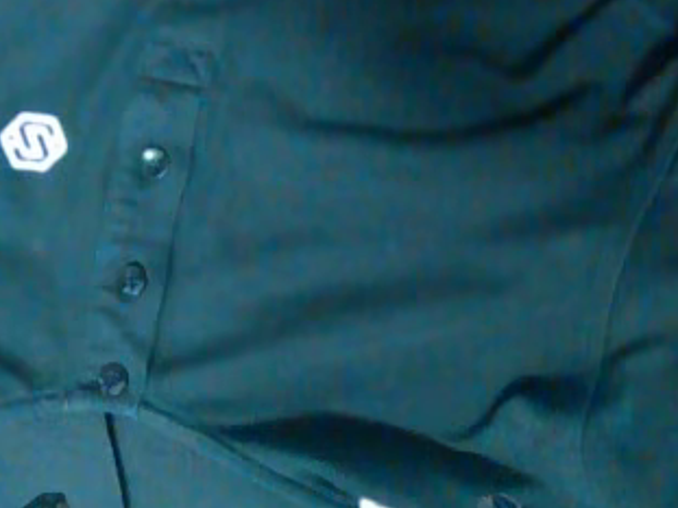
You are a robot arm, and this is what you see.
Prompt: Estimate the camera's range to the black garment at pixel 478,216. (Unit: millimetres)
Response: Roughly 266 mm.

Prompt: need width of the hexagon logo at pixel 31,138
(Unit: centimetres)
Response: It's about 2.6 cm across.

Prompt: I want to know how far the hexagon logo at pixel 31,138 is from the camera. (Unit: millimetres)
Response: It's 277 mm away.

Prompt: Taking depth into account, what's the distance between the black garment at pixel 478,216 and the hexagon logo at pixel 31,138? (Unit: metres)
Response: Roughly 0.175 m.

